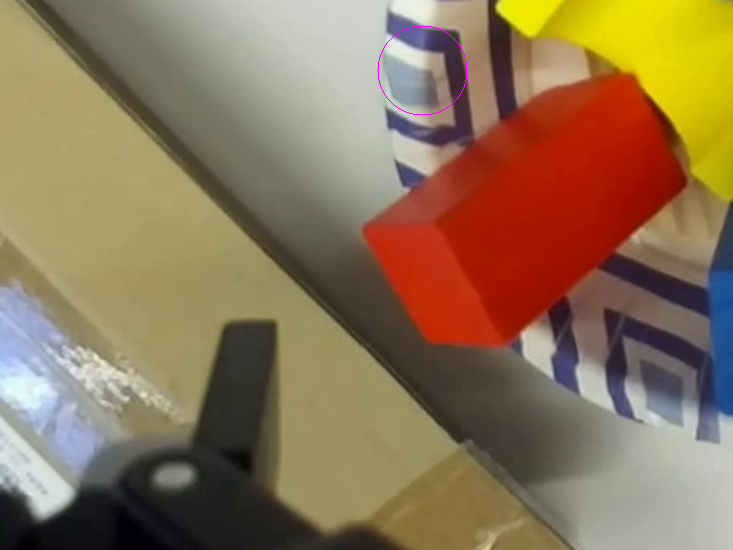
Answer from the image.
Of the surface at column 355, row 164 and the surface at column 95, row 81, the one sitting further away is the surface at column 355, row 164.
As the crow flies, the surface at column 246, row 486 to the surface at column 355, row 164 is 19 centimetres.
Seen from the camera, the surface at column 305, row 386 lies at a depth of 26 centimetres.
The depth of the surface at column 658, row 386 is 25 centimetres.
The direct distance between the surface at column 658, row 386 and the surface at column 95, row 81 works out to 14 centimetres.
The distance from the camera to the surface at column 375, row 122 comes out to 29 centimetres.
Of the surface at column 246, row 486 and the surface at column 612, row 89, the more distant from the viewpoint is the surface at column 612, row 89.
